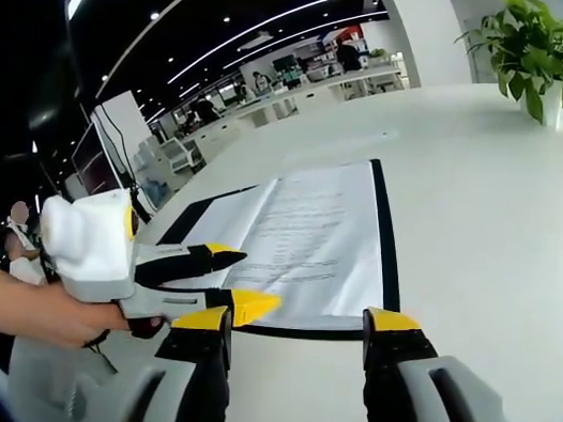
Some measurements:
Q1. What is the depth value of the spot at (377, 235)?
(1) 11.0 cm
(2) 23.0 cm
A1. (2) 23.0 cm

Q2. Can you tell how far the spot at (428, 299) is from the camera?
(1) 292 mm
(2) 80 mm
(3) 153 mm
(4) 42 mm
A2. (3) 153 mm

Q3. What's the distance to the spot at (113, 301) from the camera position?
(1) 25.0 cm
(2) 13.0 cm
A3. (2) 13.0 cm

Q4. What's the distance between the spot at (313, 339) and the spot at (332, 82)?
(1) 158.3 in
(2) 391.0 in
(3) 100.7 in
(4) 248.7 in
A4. (3) 100.7 in

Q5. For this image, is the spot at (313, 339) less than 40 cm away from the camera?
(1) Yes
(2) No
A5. (1) Yes

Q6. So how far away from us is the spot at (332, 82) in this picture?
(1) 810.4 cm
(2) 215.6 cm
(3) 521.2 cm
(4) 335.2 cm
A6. (2) 215.6 cm

